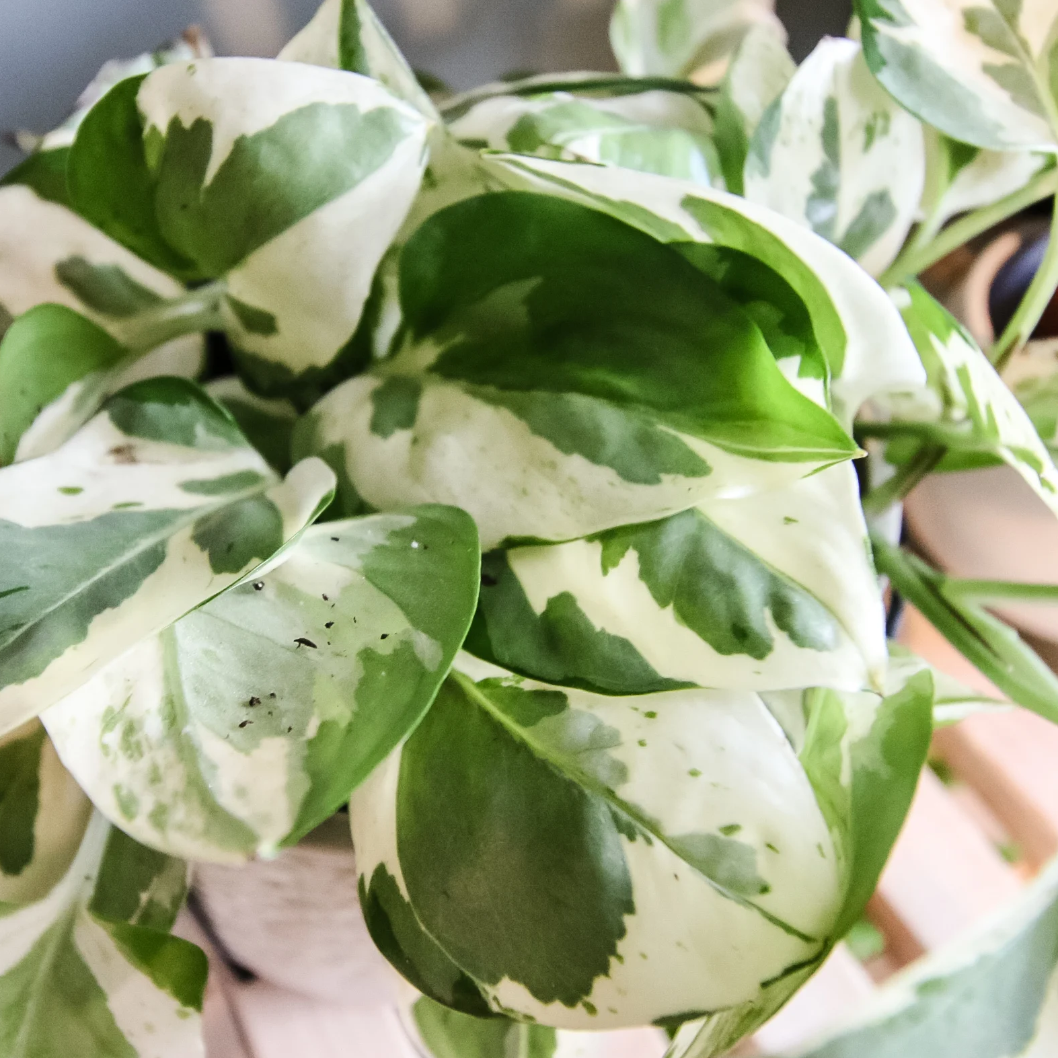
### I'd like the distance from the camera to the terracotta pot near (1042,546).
About 12.1 inches

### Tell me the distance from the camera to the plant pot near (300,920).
About 9.9 inches

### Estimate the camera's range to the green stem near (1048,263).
About 9.1 inches

